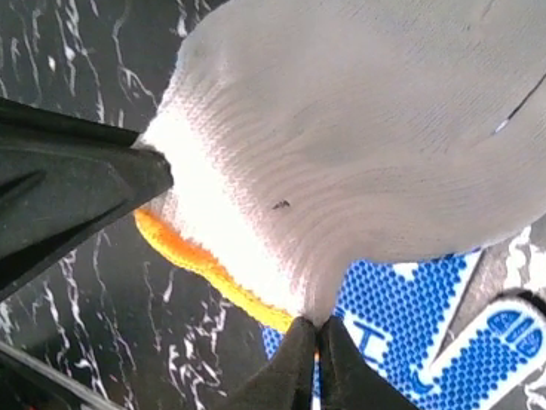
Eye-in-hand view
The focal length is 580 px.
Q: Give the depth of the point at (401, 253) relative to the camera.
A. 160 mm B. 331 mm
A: A. 160 mm
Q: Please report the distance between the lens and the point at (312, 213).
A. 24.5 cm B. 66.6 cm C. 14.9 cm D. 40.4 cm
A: C. 14.9 cm
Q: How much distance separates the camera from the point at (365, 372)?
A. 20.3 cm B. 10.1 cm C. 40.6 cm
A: B. 10.1 cm
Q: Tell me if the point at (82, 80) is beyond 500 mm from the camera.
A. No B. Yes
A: A. No
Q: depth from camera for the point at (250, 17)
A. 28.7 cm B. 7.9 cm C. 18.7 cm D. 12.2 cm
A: C. 18.7 cm
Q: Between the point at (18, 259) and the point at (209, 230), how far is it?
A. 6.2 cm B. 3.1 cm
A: A. 6.2 cm
